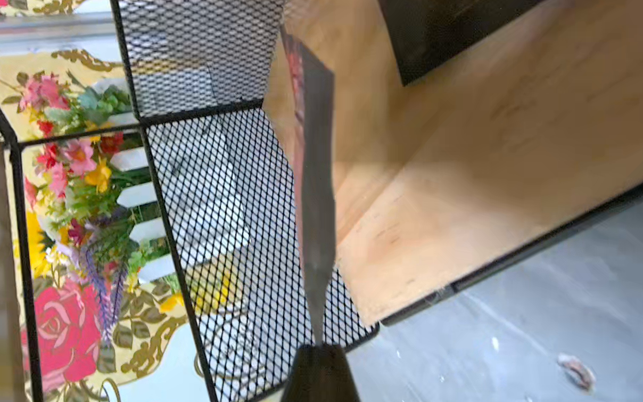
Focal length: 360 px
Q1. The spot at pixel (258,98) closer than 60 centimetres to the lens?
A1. yes

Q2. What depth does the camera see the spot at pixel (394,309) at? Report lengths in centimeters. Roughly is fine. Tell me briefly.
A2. Somewhere near 17 centimetres.

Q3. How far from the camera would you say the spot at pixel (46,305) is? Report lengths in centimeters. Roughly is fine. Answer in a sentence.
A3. I'd say 49 centimetres.

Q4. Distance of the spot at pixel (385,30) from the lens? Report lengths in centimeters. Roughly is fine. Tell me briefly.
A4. About 12 centimetres from the camera.

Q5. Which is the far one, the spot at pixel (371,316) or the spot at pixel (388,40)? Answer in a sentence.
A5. The spot at pixel (371,316) is the more distant one.

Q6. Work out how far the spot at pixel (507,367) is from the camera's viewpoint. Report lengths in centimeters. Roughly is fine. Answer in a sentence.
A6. The spot at pixel (507,367) sits about 14 centimetres away.

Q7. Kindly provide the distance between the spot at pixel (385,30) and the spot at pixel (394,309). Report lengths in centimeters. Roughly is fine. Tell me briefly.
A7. Roughly 11 centimetres in a straight line.

